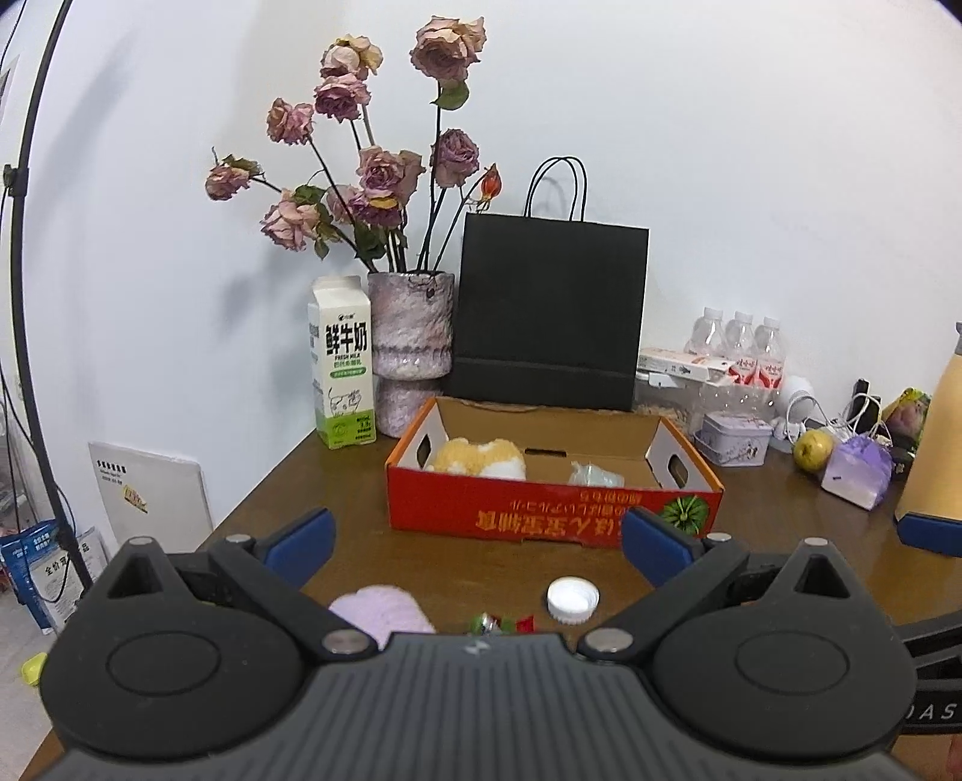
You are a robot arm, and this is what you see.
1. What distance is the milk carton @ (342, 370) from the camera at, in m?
0.580
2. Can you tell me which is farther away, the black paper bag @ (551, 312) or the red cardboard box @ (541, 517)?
black paper bag
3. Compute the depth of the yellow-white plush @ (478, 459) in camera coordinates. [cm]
48.7
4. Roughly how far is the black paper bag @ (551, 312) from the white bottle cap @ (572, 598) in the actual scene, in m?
0.381
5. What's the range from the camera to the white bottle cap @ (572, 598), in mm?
322
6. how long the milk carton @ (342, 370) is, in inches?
9.3
